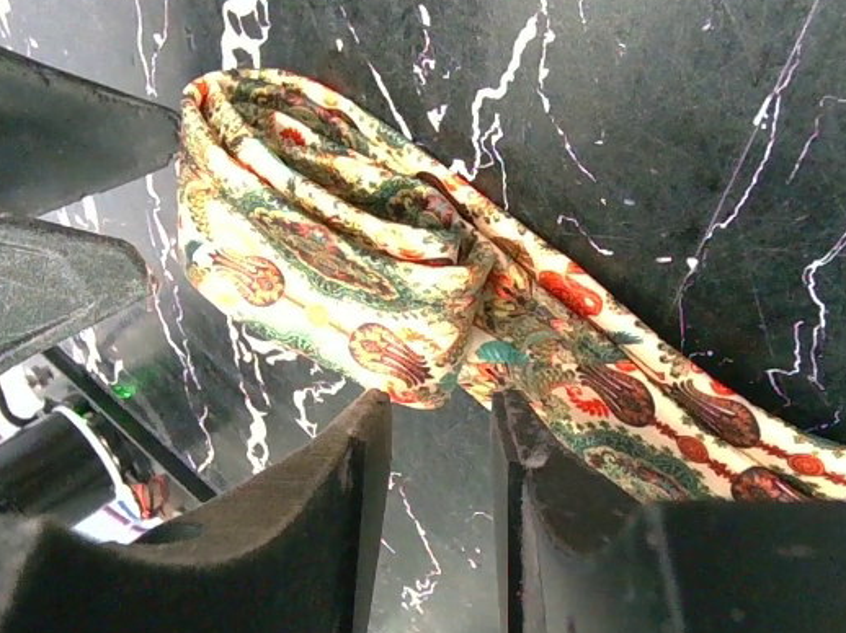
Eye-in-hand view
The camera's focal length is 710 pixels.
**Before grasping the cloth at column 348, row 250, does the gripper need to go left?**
yes

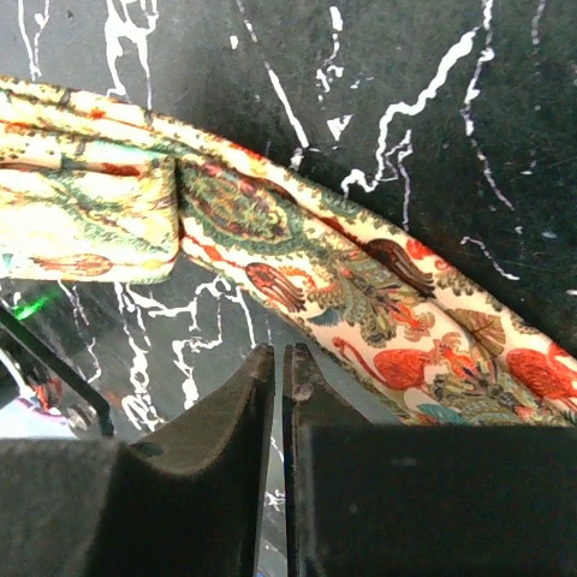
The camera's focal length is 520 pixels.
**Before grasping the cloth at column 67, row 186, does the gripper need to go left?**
yes

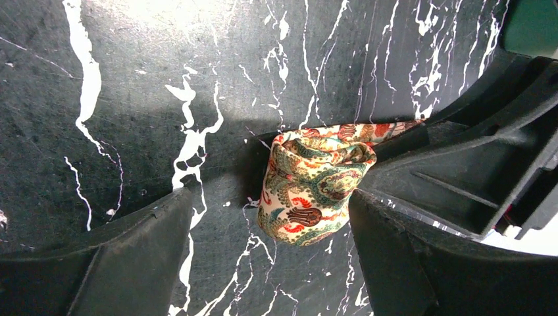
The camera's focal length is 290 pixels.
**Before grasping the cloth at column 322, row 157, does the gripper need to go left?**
no

